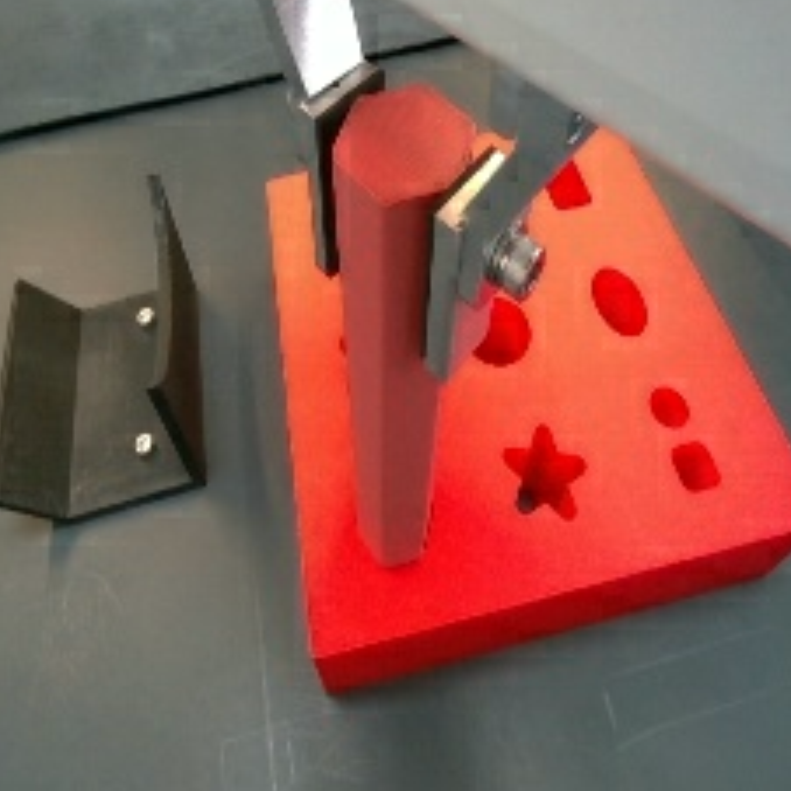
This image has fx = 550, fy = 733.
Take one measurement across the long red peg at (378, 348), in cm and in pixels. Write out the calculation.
Physical size: about 13.0 cm
Opposite edges: (358, 519), (411, 88)
Apparent size = sqrt((411 - 358)^2 + (519 - 88)^2) = 434 px
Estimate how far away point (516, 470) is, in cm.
26.4
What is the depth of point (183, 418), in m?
0.28
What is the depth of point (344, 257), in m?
0.14
